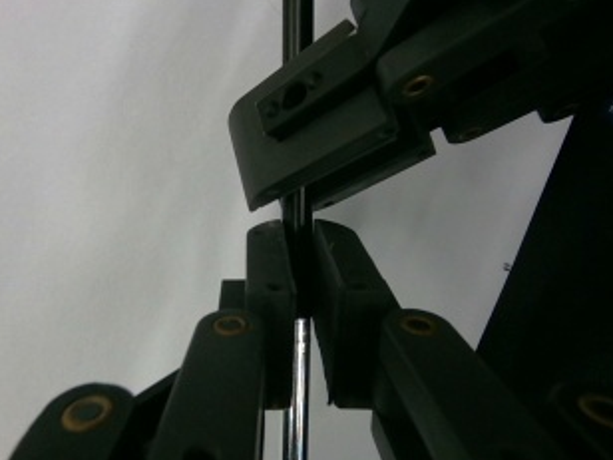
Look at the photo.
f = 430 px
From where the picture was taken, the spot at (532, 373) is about 7.2 in away.
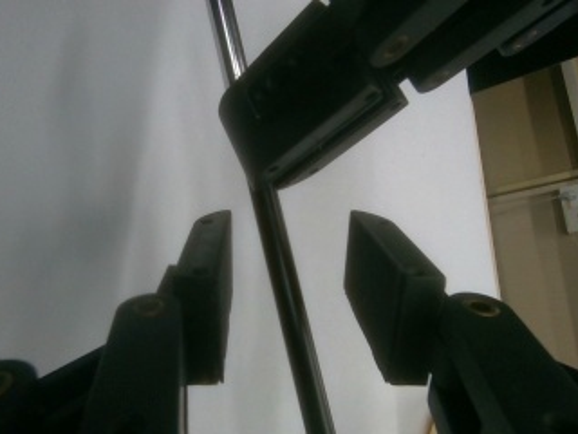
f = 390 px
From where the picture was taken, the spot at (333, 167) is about 9.3 in away.
